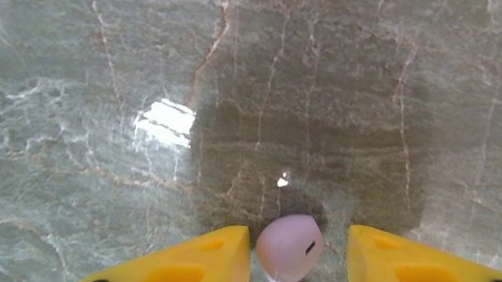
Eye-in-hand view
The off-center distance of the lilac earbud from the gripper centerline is 0.2 centimeters to the left.
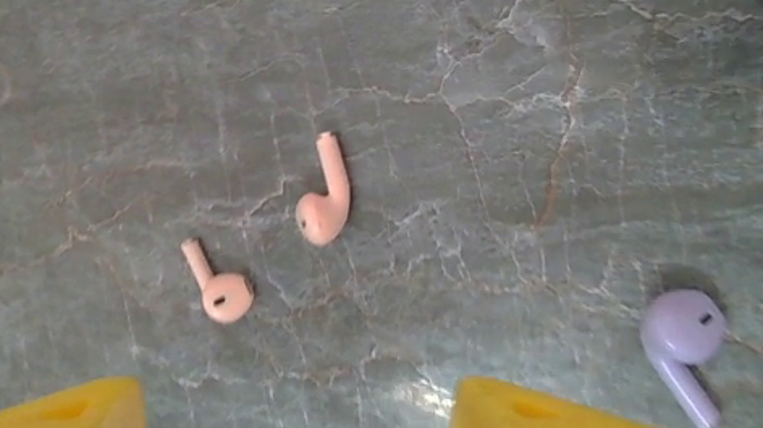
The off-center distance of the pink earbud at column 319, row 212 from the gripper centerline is 0.6 centimeters to the right.
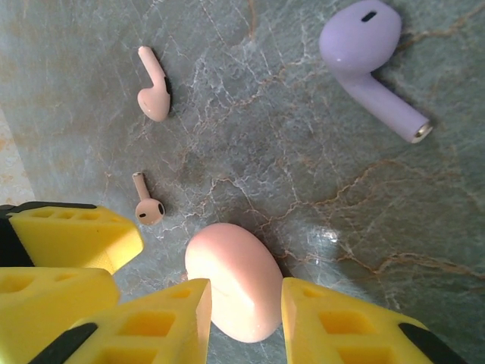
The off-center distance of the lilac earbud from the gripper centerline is 2.3 centimeters to the right.
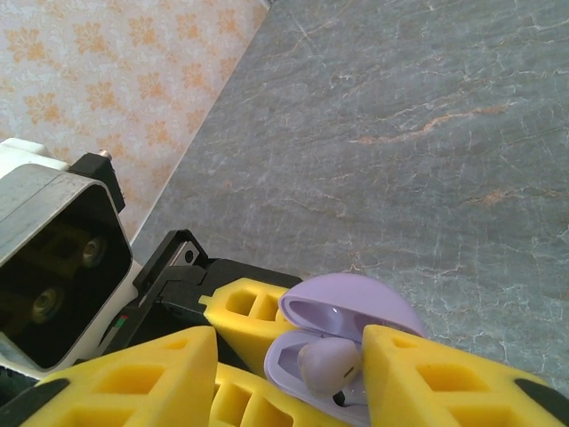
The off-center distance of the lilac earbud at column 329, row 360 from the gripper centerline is 1.1 centimeters to the right.
